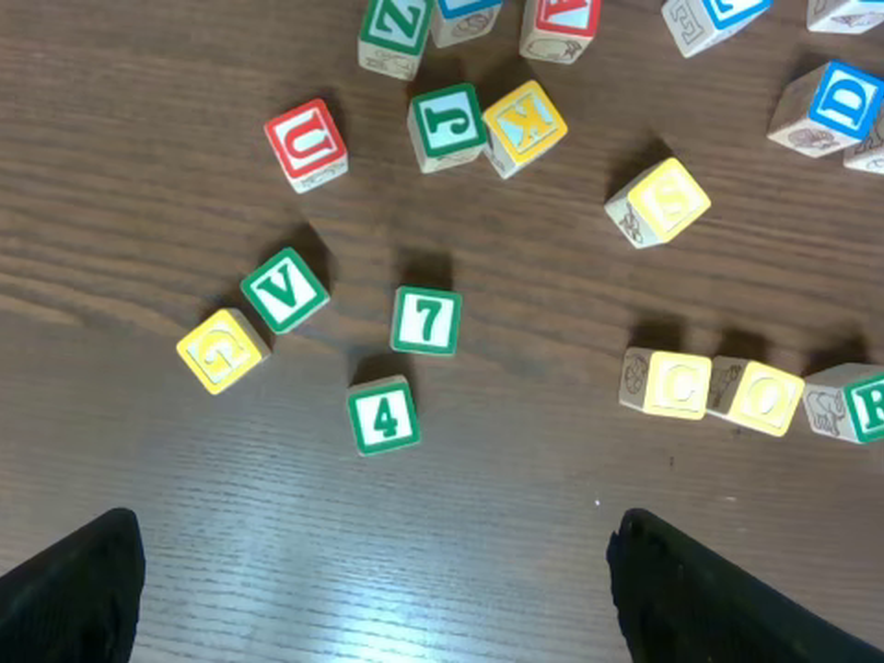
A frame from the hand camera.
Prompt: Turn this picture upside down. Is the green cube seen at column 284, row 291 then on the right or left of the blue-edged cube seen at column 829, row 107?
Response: Right.

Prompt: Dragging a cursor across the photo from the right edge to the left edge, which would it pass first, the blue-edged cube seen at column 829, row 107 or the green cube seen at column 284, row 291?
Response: The blue-edged cube.

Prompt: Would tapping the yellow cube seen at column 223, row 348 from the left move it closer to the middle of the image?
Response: Yes.

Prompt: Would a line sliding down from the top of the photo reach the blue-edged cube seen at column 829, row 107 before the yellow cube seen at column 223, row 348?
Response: Yes.

